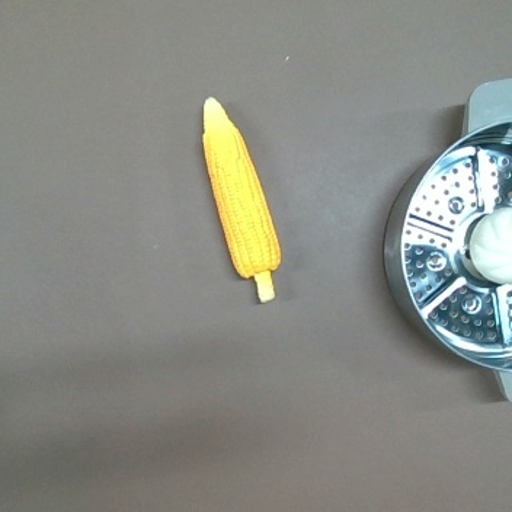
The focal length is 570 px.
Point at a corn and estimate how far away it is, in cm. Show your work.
Location: (250, 236)
Opposite edges: (213, 99), (268, 299)
Apparent size = √((268 - 213)² + (299 - 99)²) = 207 px
Real size ≈ 20.6 cm
Depth = focal length × real size / apparent size = 570 × 20.6 / 207 = 56.7 cm
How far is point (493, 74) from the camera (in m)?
0.58
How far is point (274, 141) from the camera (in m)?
0.58
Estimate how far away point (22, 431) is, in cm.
61.9
